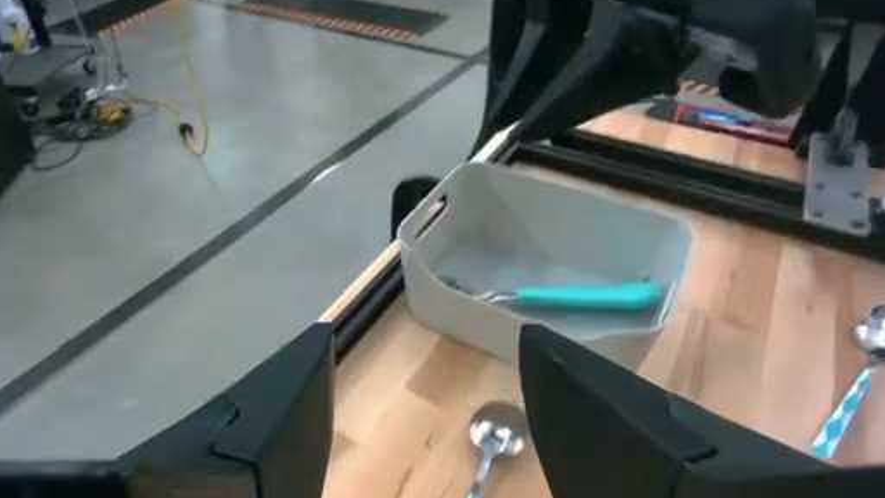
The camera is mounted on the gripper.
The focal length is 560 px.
Rotate the picture 90 degrees clockwise. Does the teal handle at (633, 296) end up below or above the spoon at (498, 424)?
A) above
B) below
-> B
From the camera's spot, on which side of the spoon at (498, 424) should I tell someone to look for the teal handle at (633, 296), left or right?
A) left
B) right
-> B
